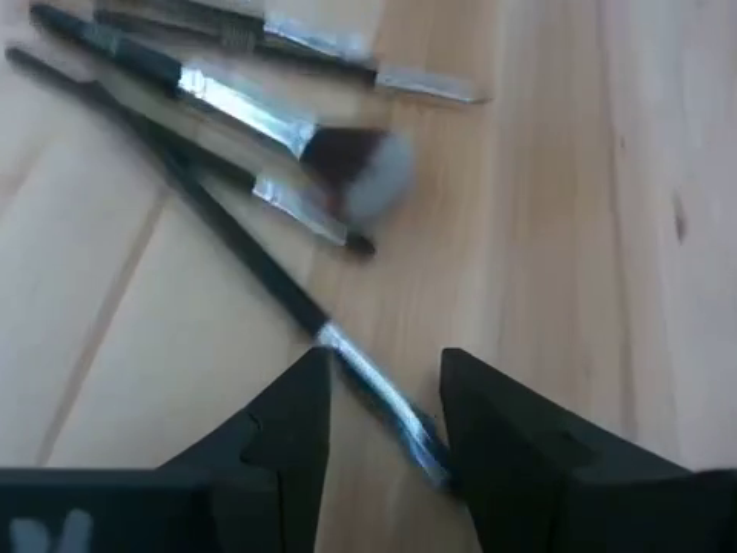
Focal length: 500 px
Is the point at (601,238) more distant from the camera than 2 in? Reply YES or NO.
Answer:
YES
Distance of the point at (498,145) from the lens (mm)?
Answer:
Estimated at 149 mm.
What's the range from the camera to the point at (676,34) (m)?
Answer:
About 0.179 m from the camera.
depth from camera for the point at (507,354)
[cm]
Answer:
Roughly 11.7 cm.
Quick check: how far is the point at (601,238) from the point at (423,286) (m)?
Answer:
It comes to 0.050 m.
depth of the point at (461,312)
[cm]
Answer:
Around 12.2 cm.
